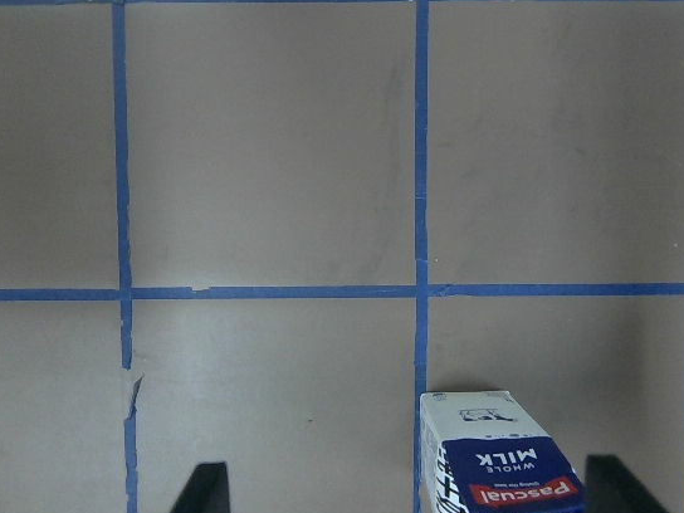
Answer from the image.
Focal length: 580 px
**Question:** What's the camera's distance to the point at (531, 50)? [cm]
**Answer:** The point at (531, 50) sits about 46.9 cm away.

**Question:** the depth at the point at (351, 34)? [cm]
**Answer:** Estimated at 47.2 cm.

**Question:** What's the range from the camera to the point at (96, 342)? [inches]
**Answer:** The depth is 19.5 in.

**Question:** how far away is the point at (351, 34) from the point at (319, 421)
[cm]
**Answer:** Roughly 32.1 cm.

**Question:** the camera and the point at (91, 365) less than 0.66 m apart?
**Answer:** yes

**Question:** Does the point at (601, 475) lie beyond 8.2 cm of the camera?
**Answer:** yes

